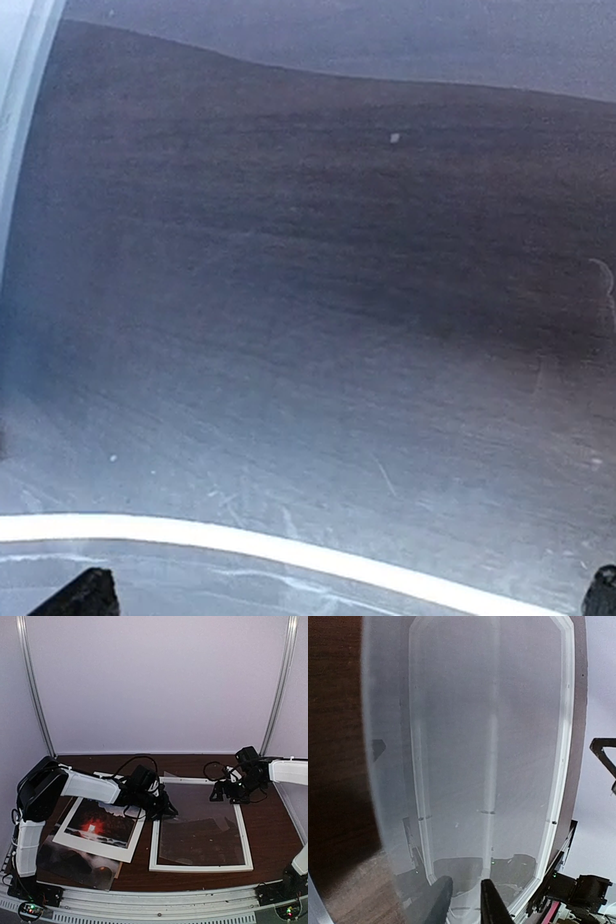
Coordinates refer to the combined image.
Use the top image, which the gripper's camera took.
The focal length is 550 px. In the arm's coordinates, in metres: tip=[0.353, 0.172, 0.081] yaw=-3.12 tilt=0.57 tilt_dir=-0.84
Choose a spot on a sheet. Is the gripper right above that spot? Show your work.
Sheet: at (386, 261)
Going straight down, the gripper lands at: (439, 503)
Error right in the image ≈ -0.014 m
Error up in the image ≈ 0.071 m
Image right, in the arm's axes = (cos(yaw), sin(yaw)) = (cos(-3.12), sin(-3.12)) = (-1.000, -0.022)
Image up, in the arm's axes = (-sin(yaw), cos(yaw)) = (0.022, -1.000)
Move = error right * image right + error up * image up = -0.014 * (-1.000, -0.022) + 0.071 * (0.022, -1.000) = (0.016, -0.071) m
New position = tip + move = (0.353, 0.172) + (0.016, -0.071) = (0.369, 0.101) m
Distance to move = sqrt(0.016^2 + (-0.071)^2) = 0.073 m
Lined up (within 0.02 m)? 0.073 >= 0.02, so no
